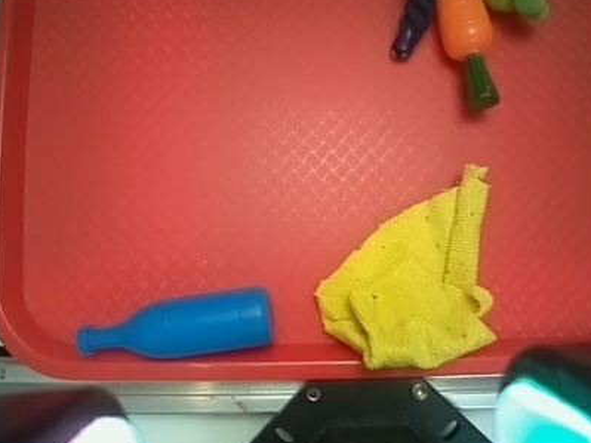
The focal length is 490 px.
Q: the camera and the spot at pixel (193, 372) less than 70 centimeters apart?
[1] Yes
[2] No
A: [1] Yes
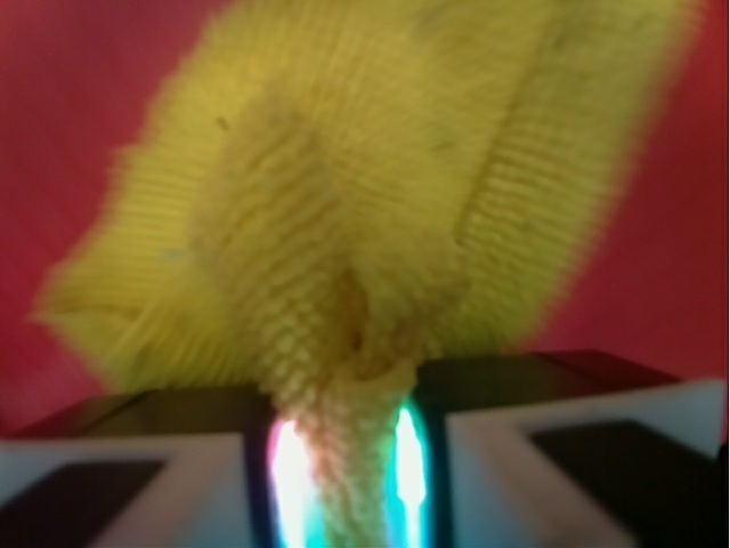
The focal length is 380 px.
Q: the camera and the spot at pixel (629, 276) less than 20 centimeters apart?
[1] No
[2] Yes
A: [2] Yes
